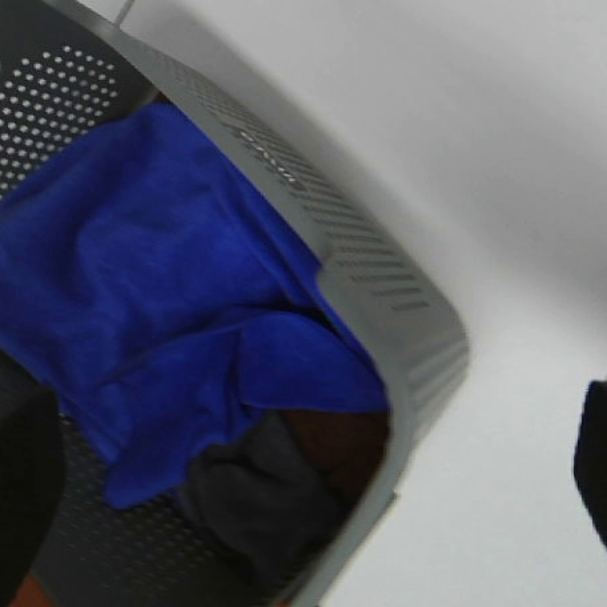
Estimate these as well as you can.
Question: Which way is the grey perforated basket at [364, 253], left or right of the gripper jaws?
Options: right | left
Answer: right

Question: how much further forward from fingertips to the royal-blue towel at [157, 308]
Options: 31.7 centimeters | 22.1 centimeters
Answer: 31.7 centimeters

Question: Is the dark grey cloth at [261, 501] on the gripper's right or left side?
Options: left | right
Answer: left

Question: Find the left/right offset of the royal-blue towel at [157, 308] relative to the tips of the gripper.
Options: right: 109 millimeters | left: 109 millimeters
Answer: left: 109 millimeters

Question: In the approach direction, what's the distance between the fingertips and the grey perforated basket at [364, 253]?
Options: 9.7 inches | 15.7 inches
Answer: 9.7 inches

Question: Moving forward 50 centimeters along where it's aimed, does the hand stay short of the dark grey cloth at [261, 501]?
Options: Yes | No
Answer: No

